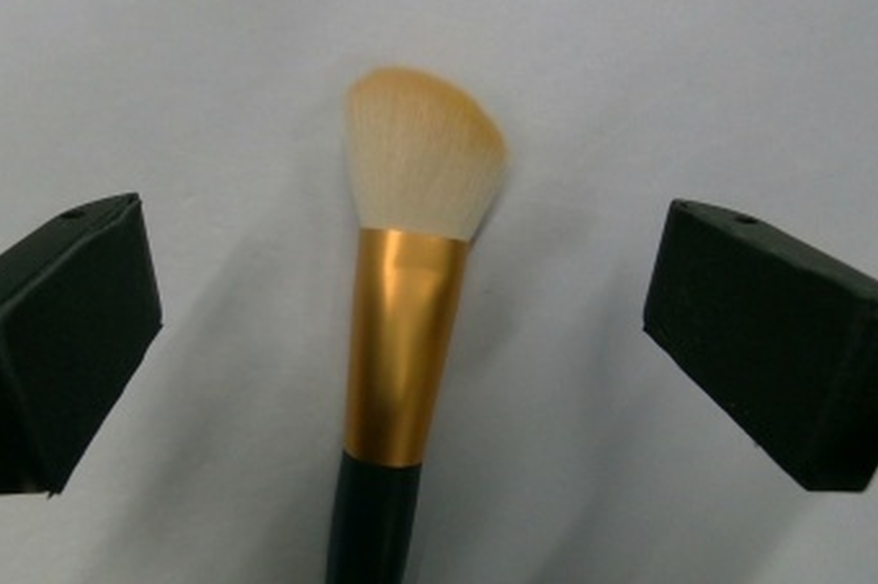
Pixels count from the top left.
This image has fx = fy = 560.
Please, the length of the gold ferrule (cm)? Tell me briefly.

Best guess, 4.8 cm.

Confirm or deny: the gold ferrule is wider than 4 cm. (yes/no)

no

How far are the makeup brush at [426, 140] and the black handle at [377, 487] from each other (cm)? Tell me briefly.

~7.5 cm

